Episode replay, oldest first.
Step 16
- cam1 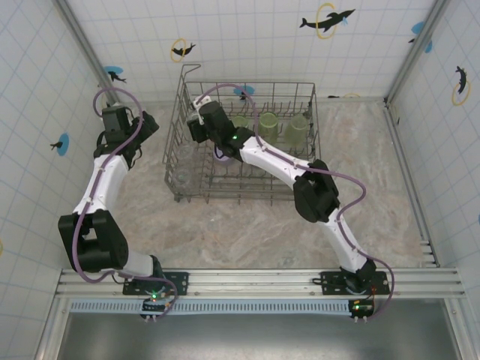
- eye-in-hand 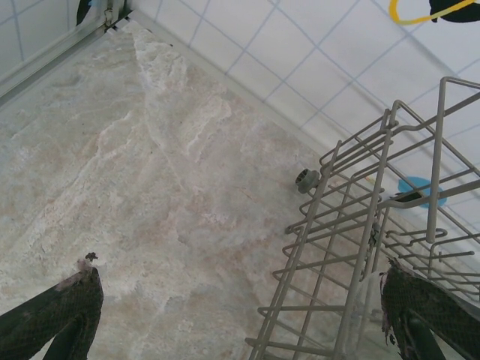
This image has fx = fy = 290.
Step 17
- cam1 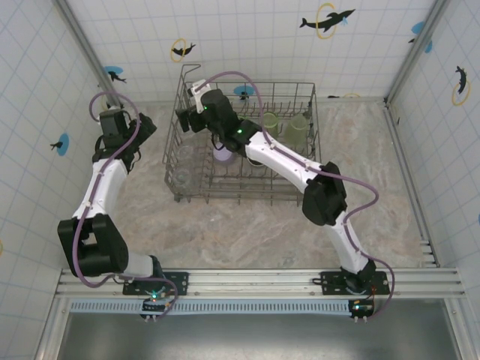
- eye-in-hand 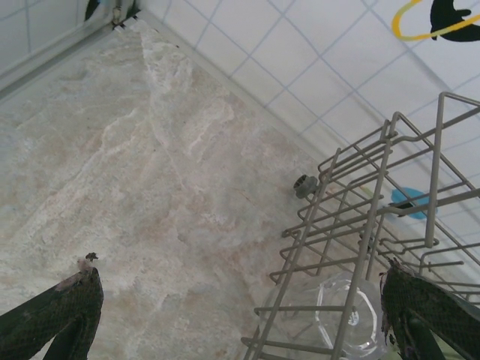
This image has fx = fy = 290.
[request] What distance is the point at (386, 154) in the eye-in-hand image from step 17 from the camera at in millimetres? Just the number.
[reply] 268
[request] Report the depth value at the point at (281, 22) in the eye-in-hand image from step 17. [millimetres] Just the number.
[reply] 380
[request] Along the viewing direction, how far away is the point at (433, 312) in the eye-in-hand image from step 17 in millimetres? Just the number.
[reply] 71
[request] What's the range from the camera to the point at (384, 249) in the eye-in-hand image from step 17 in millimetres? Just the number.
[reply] 477
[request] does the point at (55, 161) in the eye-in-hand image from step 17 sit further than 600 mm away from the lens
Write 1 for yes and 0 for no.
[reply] 0
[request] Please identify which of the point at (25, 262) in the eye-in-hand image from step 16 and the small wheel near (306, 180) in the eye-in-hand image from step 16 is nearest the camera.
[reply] point at (25, 262) in the eye-in-hand image from step 16
